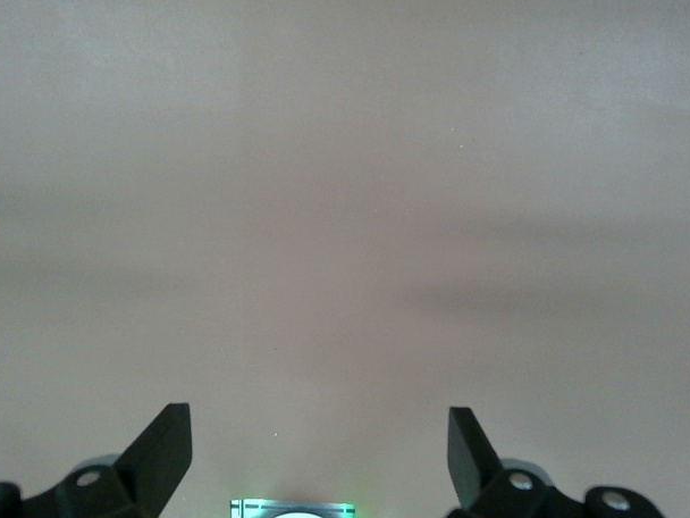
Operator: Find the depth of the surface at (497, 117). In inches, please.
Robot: 20.3 inches or so.
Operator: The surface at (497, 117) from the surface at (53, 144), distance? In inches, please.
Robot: Roughly 20.8 inches.
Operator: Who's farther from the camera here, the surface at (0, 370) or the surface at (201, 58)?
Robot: The surface at (0, 370) is further.
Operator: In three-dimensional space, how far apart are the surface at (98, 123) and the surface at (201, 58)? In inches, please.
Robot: Looks like 5.8 inches.
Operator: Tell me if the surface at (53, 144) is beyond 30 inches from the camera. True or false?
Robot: false
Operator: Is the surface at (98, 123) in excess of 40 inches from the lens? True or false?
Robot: false
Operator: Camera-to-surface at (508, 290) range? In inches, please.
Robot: Approximately 22.8 inches.
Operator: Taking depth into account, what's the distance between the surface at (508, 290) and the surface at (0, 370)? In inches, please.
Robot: Close to 27.9 inches.
